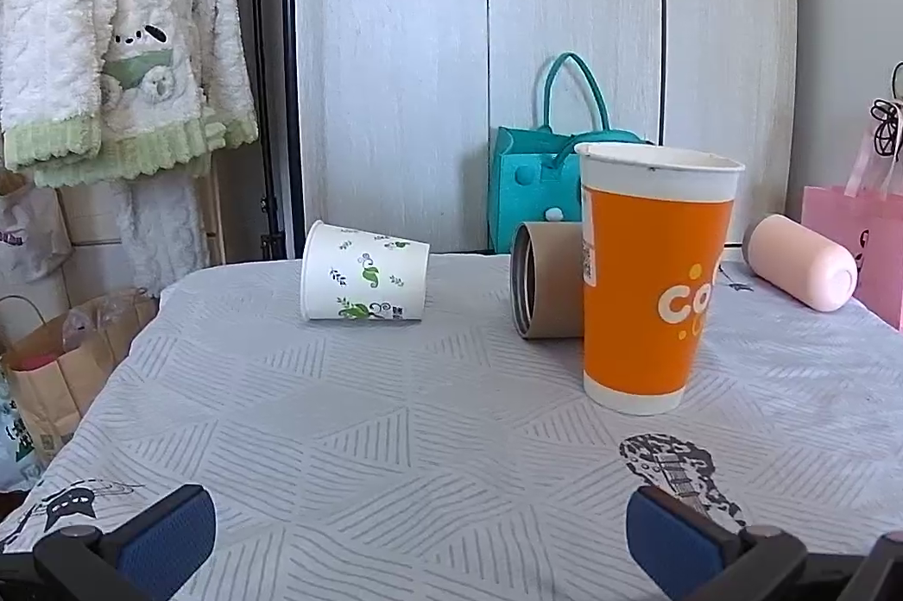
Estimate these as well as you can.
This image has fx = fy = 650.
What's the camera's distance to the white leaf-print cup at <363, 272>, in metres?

0.416 metres

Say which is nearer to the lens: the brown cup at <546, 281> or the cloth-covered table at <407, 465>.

The cloth-covered table

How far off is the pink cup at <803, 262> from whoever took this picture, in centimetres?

47.0 centimetres

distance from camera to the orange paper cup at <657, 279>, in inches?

11.7 inches

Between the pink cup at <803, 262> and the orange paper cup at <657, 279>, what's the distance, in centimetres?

27.6 centimetres

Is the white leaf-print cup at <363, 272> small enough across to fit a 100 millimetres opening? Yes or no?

Yes

